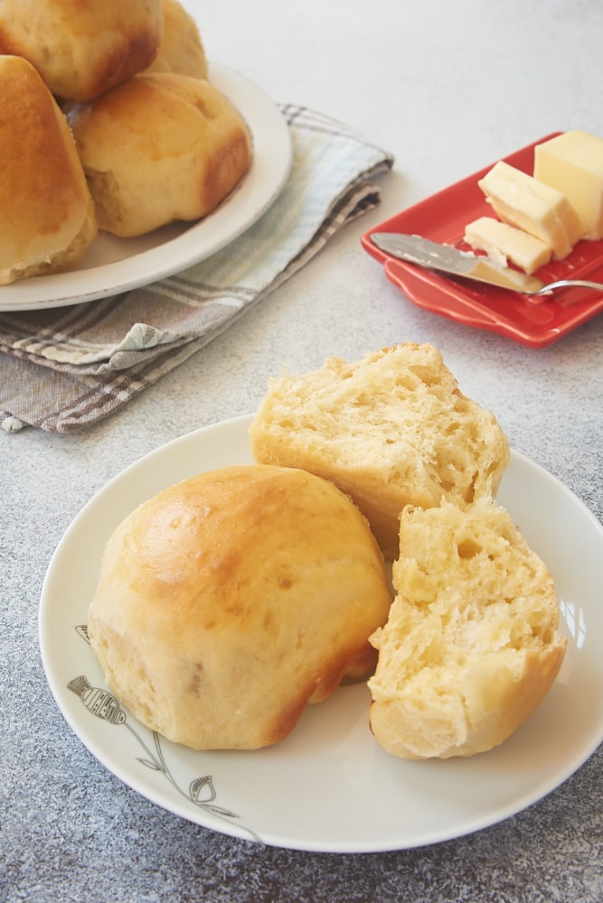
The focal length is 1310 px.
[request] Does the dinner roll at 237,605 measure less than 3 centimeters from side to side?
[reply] no
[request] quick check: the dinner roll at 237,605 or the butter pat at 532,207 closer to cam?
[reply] the dinner roll
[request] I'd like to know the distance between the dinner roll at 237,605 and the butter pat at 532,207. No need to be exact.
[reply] about 28 centimeters
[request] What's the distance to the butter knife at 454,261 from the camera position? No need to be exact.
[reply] about 55 centimeters
